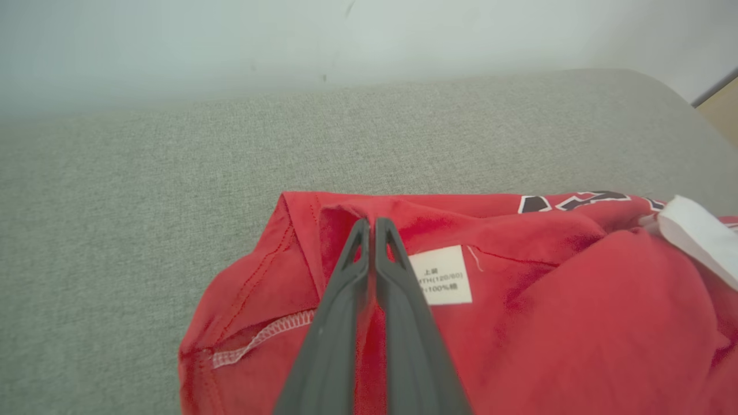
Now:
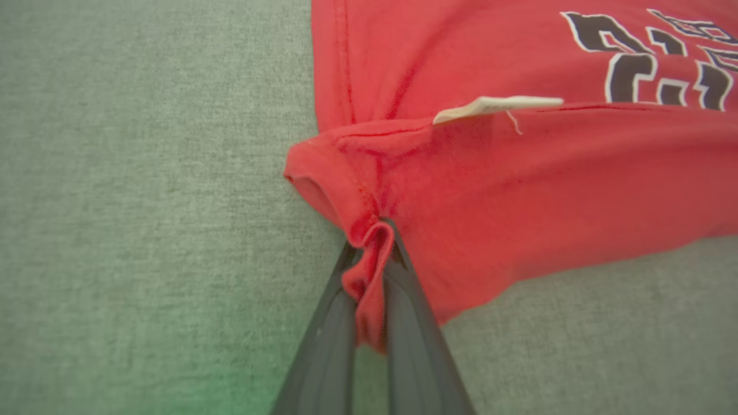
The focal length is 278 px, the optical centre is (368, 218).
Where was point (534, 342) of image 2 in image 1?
out of view
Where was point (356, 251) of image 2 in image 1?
moved
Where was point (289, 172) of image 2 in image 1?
moved
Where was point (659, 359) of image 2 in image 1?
out of view
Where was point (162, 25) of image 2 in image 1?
out of view
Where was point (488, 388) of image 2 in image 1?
out of view
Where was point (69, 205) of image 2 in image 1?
out of view
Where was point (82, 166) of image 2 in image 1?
out of view
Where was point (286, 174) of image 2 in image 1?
moved
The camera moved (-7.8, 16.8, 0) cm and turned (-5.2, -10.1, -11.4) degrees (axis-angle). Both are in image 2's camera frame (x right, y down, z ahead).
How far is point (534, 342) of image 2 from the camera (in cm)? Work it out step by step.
Same point in image 1: out of view, so can't triangulate
Estimated depth ≈ 9.0 cm
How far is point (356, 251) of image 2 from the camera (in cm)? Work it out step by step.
Same point in image 1: it moved, so can't triangulate
Estimated depth ≈ 8.6 cm
